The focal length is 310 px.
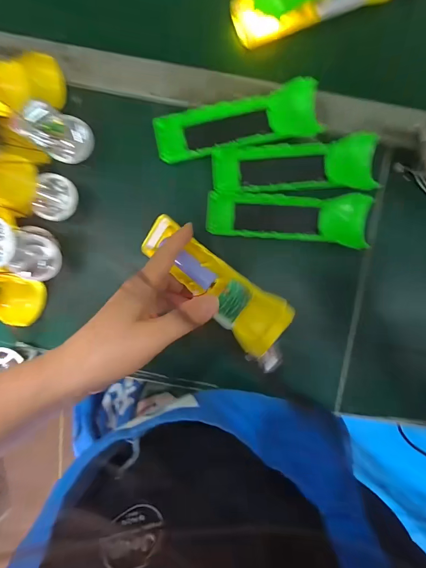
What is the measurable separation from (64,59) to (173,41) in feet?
1.84

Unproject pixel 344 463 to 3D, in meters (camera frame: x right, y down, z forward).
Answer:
(0.095, 0.129, 0.224)

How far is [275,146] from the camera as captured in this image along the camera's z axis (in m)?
0.32

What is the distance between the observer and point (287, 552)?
179 mm

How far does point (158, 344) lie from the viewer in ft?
0.74

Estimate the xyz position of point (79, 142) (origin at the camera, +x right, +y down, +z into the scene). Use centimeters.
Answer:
(-13.1, -13.9, 30.7)

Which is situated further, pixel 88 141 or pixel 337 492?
pixel 88 141

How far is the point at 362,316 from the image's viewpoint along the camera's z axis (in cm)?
34.6

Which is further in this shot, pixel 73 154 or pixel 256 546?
pixel 73 154

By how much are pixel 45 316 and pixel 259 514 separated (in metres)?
0.28

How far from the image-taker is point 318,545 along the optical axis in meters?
0.18

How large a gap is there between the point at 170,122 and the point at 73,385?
0.863 feet

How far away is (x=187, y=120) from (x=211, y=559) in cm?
35.6

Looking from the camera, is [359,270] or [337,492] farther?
[359,270]

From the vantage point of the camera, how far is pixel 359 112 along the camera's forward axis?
0.34m

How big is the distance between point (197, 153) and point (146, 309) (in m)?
0.18

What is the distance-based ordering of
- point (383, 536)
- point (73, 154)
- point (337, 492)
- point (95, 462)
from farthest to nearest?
point (73, 154), point (383, 536), point (337, 492), point (95, 462)

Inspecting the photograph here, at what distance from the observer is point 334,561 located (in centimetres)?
17.3

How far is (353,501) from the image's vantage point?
196 mm

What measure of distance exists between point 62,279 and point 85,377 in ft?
0.56

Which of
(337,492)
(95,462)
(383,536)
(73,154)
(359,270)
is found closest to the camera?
(95,462)

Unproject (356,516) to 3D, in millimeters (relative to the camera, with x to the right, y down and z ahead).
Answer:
(86, 140, 188)

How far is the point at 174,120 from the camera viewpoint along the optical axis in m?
0.32
